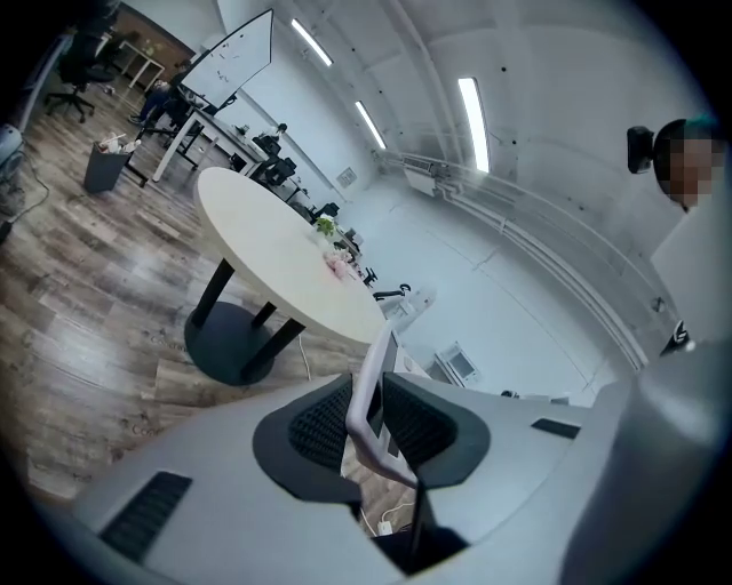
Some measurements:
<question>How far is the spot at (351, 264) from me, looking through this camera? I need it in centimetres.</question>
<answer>~373.5 cm</answer>
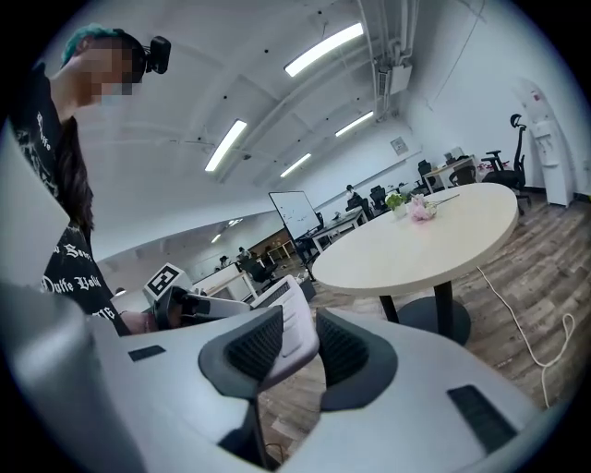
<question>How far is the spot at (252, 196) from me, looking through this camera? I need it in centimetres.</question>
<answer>~505.6 cm</answer>
